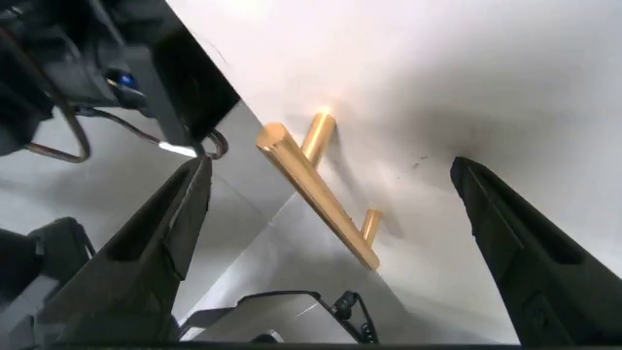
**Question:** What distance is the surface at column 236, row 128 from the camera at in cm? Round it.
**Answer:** 72

